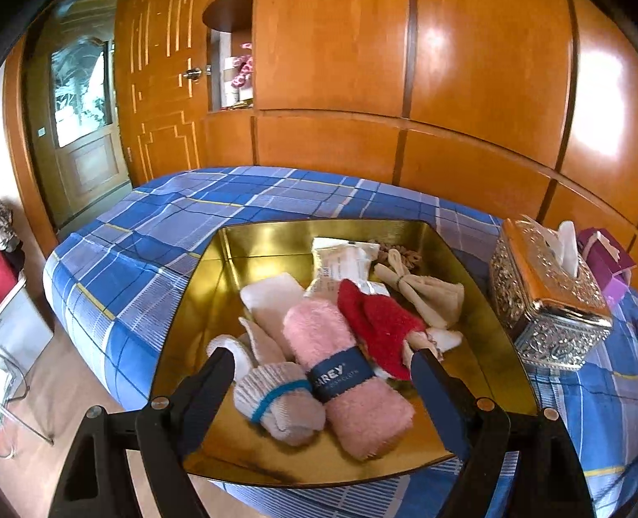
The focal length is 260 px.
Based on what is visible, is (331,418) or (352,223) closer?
(331,418)

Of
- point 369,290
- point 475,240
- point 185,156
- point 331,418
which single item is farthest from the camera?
point 185,156

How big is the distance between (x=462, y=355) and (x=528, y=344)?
6.9 centimetres

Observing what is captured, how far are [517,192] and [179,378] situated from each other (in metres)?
0.686

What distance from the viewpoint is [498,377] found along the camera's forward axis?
164 millimetres

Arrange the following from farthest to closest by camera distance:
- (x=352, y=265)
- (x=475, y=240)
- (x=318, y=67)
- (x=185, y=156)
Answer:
(x=185, y=156) → (x=318, y=67) → (x=475, y=240) → (x=352, y=265)

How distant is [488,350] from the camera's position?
186 mm

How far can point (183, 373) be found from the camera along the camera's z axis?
7.12 inches

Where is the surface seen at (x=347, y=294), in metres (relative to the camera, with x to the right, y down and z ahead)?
(0.022, 0.027, 0.194)

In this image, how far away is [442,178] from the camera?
51.7 centimetres

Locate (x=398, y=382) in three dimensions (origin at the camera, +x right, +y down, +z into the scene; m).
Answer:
(0.063, 0.097, 0.180)

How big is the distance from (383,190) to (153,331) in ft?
1.594

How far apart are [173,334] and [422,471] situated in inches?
8.81

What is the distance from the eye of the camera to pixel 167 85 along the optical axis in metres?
0.966

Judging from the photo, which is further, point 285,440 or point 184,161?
point 184,161

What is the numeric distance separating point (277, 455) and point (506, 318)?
0.787ft

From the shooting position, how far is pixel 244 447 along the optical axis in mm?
148

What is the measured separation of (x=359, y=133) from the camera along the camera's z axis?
1.761 feet

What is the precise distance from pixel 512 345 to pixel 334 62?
1.984 feet

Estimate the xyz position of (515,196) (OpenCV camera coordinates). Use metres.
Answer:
(0.453, -0.156, 0.454)

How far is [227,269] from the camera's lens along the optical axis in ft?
1.025

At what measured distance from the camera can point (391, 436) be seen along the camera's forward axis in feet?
0.416

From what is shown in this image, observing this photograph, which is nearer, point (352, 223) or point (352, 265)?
point (352, 265)
